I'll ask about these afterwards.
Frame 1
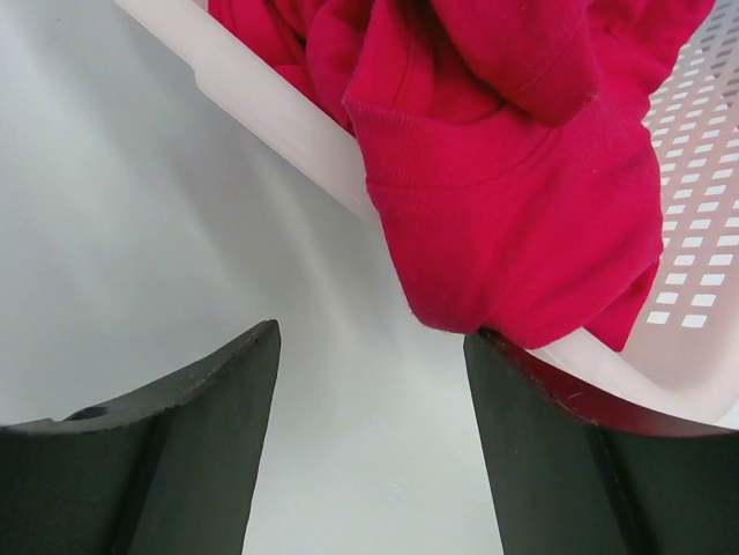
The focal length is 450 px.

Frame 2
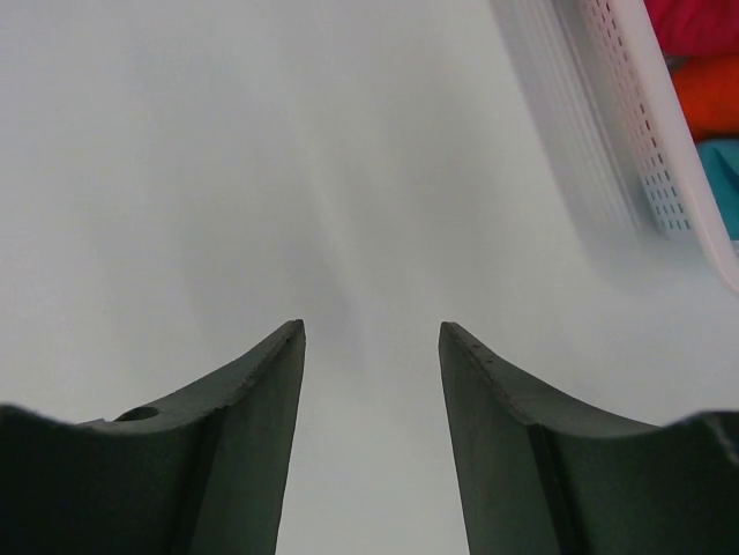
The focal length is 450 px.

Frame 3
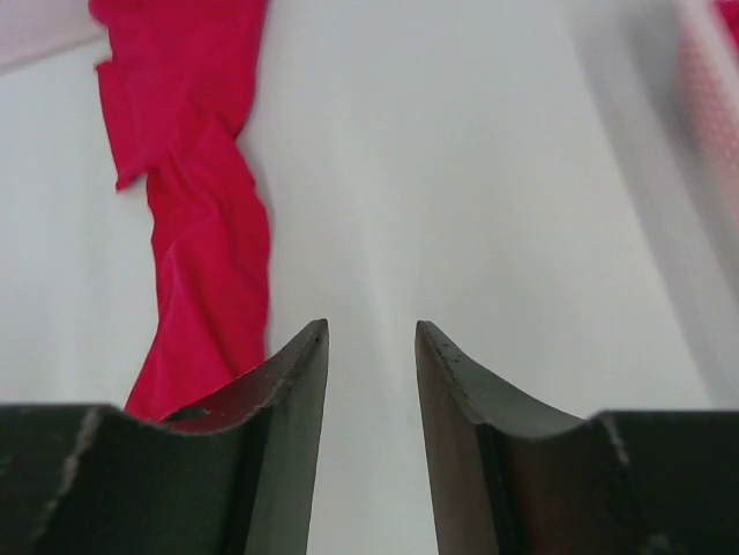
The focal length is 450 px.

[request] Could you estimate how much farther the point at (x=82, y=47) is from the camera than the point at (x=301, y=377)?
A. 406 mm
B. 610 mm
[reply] A. 406 mm
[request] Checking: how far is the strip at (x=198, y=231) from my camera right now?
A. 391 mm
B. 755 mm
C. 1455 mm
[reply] A. 391 mm
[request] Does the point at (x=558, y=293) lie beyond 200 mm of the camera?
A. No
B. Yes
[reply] B. Yes
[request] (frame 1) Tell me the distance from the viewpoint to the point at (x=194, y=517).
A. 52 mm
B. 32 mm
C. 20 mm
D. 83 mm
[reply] D. 83 mm
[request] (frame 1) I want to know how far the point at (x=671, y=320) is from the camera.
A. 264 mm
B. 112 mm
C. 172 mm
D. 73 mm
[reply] C. 172 mm
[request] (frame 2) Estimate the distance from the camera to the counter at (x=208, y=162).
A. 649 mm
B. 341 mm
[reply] B. 341 mm
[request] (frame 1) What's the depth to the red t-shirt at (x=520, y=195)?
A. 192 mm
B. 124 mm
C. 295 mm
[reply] B. 124 mm
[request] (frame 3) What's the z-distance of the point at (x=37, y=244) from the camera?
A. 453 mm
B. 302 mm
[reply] A. 453 mm
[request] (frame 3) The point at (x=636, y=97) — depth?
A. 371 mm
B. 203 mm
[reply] A. 371 mm
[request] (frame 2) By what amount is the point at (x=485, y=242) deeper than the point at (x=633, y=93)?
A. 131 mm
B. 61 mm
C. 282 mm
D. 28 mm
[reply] B. 61 mm
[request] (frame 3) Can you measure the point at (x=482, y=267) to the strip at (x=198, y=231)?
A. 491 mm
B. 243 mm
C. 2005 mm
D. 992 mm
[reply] B. 243 mm
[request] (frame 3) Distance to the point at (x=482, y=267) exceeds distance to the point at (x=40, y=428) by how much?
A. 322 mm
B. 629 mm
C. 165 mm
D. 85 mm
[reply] A. 322 mm
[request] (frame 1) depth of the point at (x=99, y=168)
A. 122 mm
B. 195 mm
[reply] B. 195 mm
